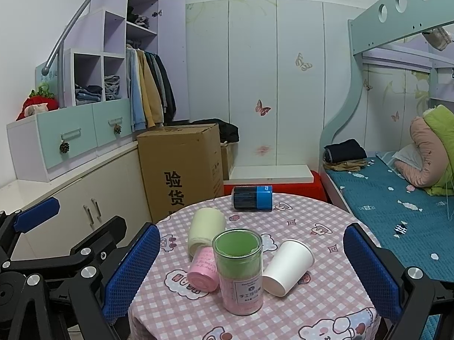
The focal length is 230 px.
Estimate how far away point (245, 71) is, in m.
1.769
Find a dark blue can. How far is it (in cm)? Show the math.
Pixel: (252, 197)
Edge pixels: (231, 198), (272, 198)
Apparent size = 272 - 231 = 41 px
Real size ≈ 11.1 cm
Distance from the camera = focal length * real size / apparent size = 230 * 11.1 / 41 = 62.3 cm
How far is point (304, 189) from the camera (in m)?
1.646
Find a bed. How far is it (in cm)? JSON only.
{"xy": [436, 228], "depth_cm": 82.1}
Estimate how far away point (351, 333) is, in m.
0.241
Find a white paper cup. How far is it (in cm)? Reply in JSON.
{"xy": [288, 267], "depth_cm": 34.1}
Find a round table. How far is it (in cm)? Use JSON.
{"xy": [272, 327], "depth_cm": 27.6}
